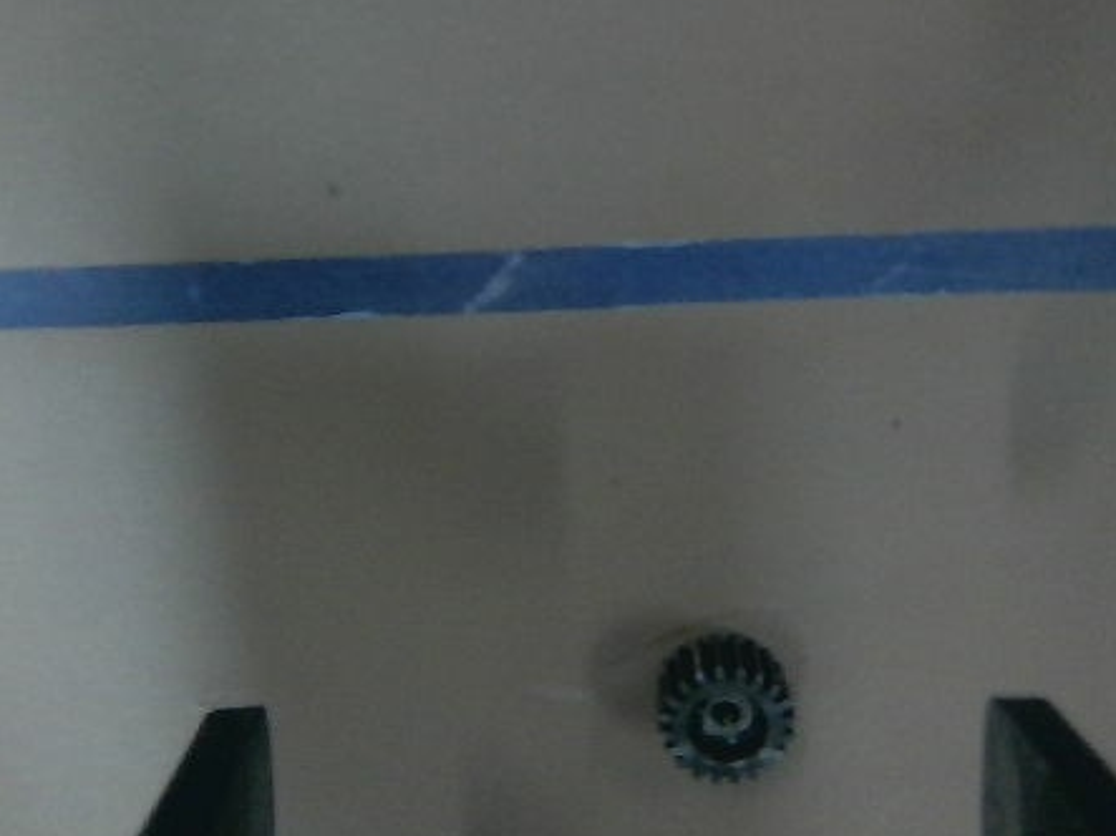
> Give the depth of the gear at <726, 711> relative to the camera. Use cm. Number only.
19.3
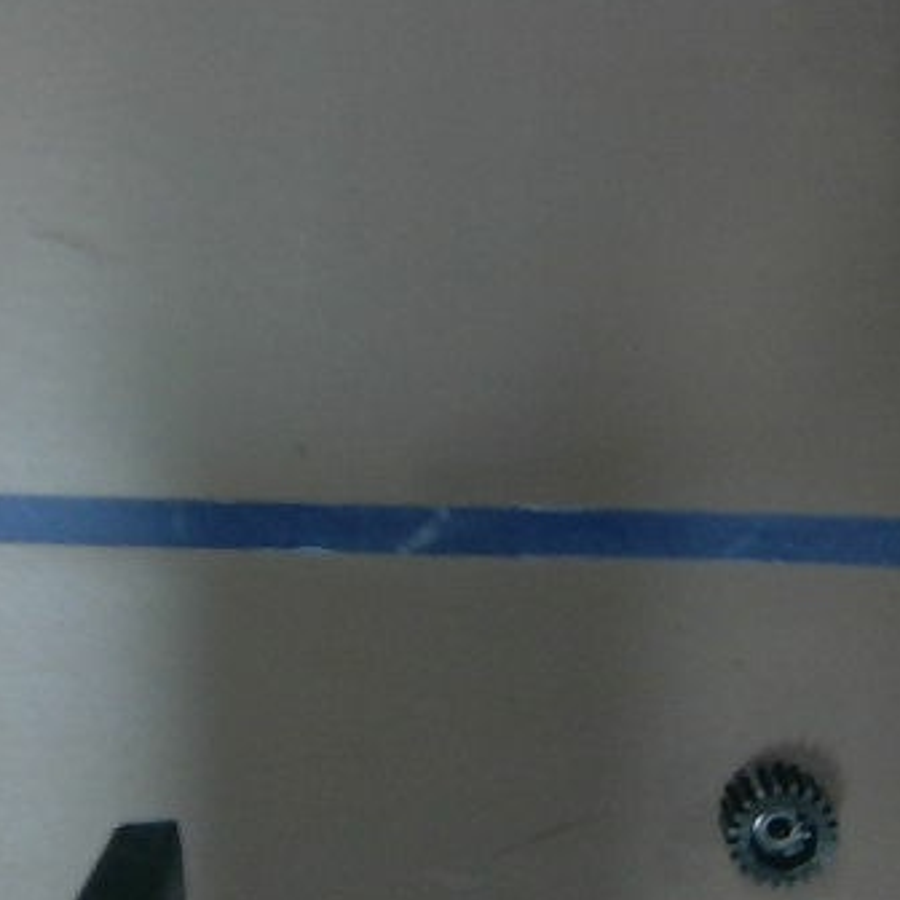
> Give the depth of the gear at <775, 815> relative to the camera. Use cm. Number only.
24.6
